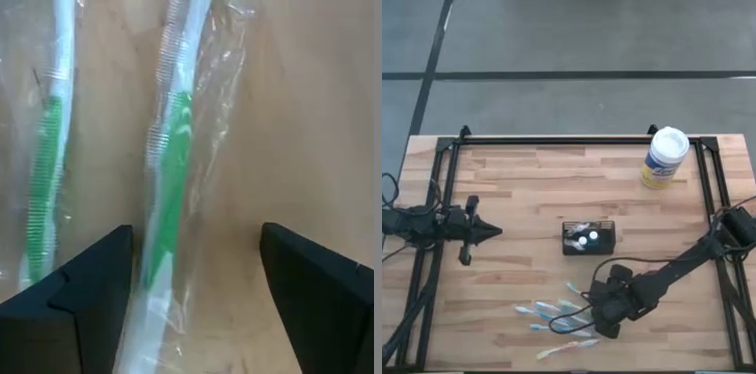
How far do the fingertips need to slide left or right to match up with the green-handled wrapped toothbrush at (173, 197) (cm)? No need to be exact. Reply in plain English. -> 1 cm to the left to line up with the green-handled wrapped toothbrush at (173, 197).
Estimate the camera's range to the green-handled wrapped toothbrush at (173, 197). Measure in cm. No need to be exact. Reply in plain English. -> 10 cm.
